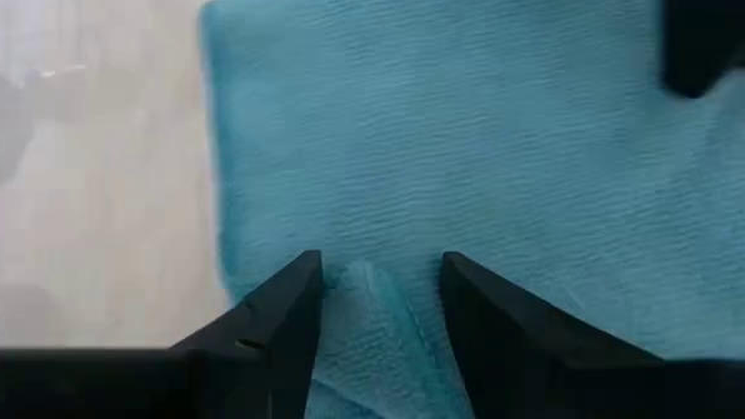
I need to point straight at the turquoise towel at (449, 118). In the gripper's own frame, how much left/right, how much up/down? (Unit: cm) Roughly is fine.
2 cm right, then 3 cm up
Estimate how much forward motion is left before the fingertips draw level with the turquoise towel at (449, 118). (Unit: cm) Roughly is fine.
around 3 cm
